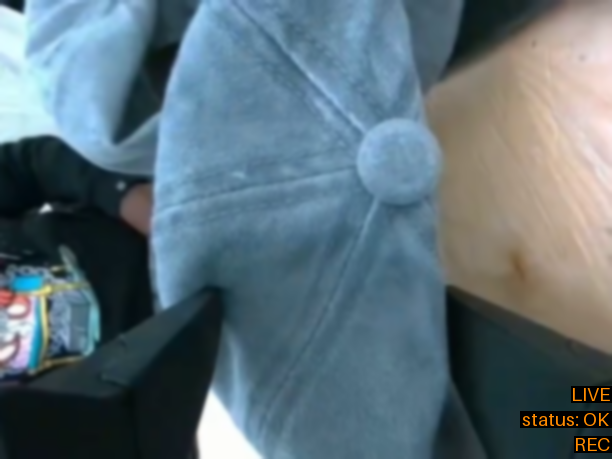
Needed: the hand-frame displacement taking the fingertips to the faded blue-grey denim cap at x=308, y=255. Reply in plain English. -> Seen from the gripper's frame, the fingertips reach the faded blue-grey denim cap at x=308, y=255 by moving 5 millimeters left, 16 millimeters up and 5 millimeters back.
